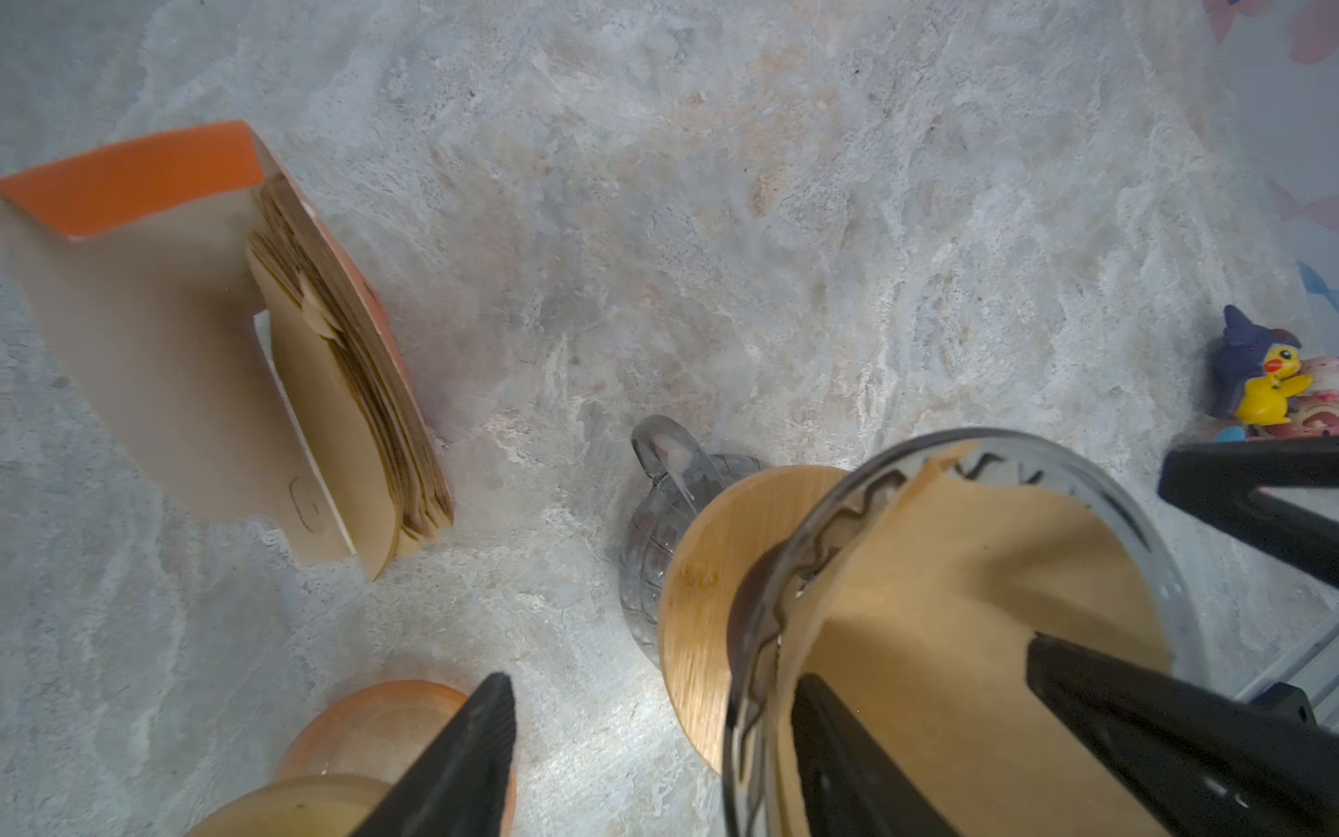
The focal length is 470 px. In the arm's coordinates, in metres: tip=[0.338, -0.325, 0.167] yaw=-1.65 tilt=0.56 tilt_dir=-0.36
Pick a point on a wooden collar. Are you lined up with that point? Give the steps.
Wooden collar: at (710, 579)
Where the gripper would land: (602, 552)
Offset right in the picture ≈ 0.026 m
Offset up in the picture ≈ 0.010 m, after correcting for the viewing angle (in raw pixels, the point is below the landing spot)
Picture right, in the arm's axes = (cos(yaw), sin(yaw)) = (cos(-1.65), sin(-1.65)) = (-0.079, -0.997)
Picture up, in the arm's axes = (-sin(yaw), cos(yaw)) = (0.997, -0.079)
Move = offset right × picture right + offset up × picture up = 0.026 × (-0.079, -0.997) + 0.010 × (0.997, -0.079) = (0.008, -0.027) m
New position = tip + move = (0.338, -0.325) + (0.008, -0.027) = (0.346, -0.352) m
Distance to move = √(0.008² + (-0.027)²) = 0.028 m
Lined up (within 0.02 m)? 0.028 ≥ 0.02, so no
